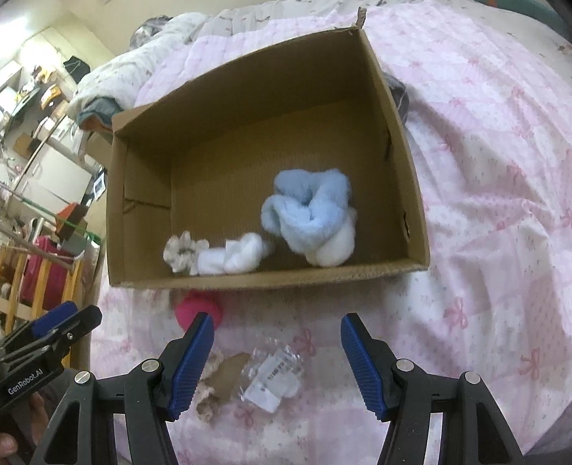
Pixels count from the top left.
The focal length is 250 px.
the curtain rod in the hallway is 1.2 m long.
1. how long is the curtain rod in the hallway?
it's 1.2 m long.
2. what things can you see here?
there's an open cardboard box, a light blue and white plush-looking item, a white item beside it, a round pink object, a clear plastic packet with something white in it, a small tan item, a patterned bed cover and black and blue gripper fingers.
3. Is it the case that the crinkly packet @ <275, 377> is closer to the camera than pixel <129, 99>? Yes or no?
Yes
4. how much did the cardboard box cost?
i can't tell what the box cost from a photo.
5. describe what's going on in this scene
a gripper with black fingers tipped in blue is held over a bed with a pale pink and white patterned cover. an open cardboard box on the bed has a couple of soft-looking items in it, and a few small things lie in front of it. the room in the background looks cluttered.
